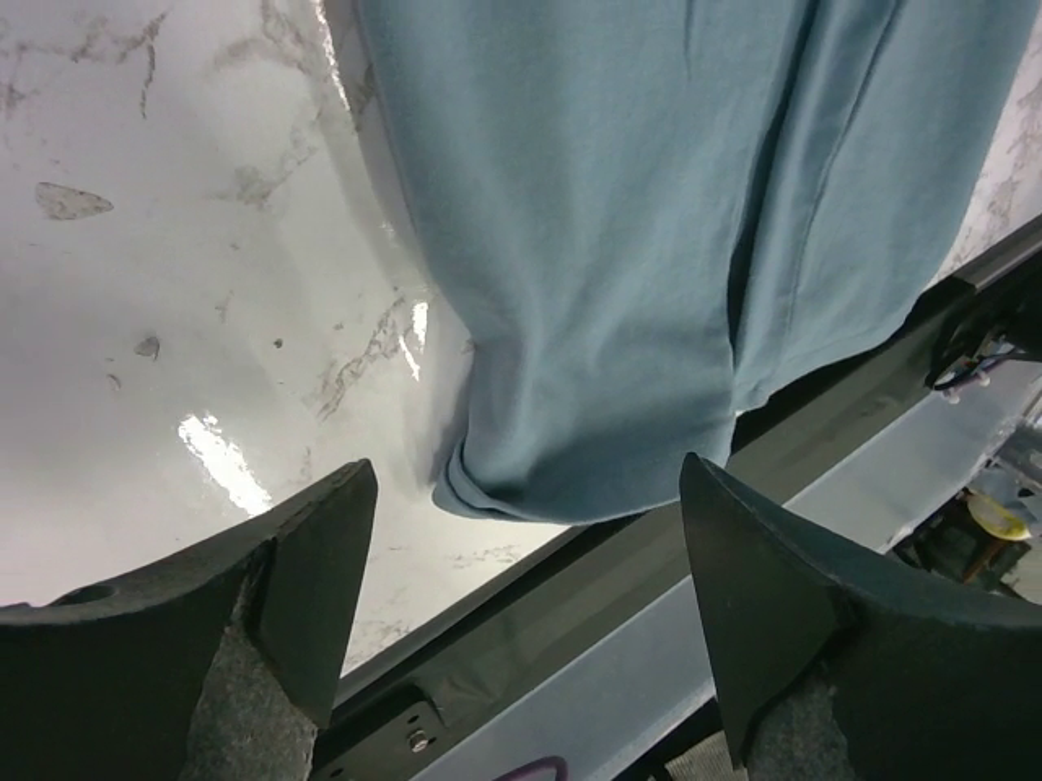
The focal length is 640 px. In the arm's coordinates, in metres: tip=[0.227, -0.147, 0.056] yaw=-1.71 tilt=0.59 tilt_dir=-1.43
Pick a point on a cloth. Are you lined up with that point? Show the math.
Cloth: pixel (681, 204)
Spot straight below the gripper: (423, 355)
Gap right in the picture: about 0.085 m
Gap up in the picture: about 0.028 m
Picture right, in the arm's axes = (cos(yaw), sin(yaw)) = (cos(-1.71), sin(-1.71)) = (-0.139, -0.990)
Picture up, in the arm's axes = (-sin(yaw), cos(yaw)) = (0.990, -0.139)
Move = gap right * picture right + gap up * picture up = 0.085 * (-0.139, -0.990) + 0.028 * (0.990, -0.139) = (0.016, -0.088) m
Target = tip + move = (0.227, -0.147) + (0.016, -0.088) = (0.243, -0.235) m
Length of the move = sqrt(0.016^2 + (-0.088)^2) = 0.089 m
Lined up (within 0.02 m)? 0.089 >= 0.02, so no
